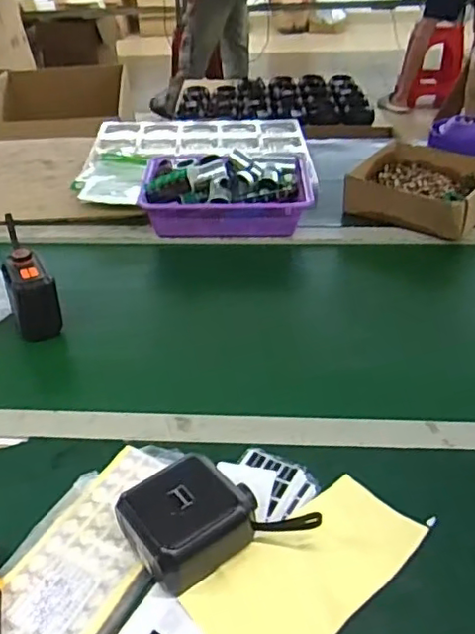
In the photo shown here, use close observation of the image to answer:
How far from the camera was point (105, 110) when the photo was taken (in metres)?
2.152

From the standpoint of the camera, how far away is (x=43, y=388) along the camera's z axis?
86.1 centimetres

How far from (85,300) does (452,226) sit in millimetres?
607

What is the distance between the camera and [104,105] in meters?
2.154

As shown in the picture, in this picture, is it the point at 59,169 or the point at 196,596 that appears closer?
the point at 196,596

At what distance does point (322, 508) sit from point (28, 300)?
17.32 inches

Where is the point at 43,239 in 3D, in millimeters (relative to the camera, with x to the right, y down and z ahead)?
(-324, -129, 1000)

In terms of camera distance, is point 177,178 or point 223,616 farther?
point 177,178

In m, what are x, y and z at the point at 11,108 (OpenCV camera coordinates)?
(-0.807, -0.741, 2.145)

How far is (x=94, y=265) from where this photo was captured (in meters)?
1.030

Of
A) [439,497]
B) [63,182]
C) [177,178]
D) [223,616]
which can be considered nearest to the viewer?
[223,616]

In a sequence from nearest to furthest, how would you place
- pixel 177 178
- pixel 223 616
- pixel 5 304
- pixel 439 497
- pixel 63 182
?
pixel 223 616 → pixel 439 497 → pixel 5 304 → pixel 177 178 → pixel 63 182

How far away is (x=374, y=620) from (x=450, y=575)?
0.079 meters

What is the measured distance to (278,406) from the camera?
1097mm

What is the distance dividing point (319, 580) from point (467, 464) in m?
0.198

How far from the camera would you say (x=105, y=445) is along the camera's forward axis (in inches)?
24.88

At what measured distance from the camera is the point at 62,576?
1.645 feet

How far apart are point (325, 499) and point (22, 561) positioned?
0.277 meters

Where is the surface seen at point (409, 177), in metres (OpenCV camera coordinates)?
(0.305, -0.249, 1.120)

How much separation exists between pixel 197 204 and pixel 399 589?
2.131ft

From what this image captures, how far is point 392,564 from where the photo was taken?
0.519 metres

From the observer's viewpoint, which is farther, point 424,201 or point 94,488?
point 424,201

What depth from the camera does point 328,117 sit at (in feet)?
8.709
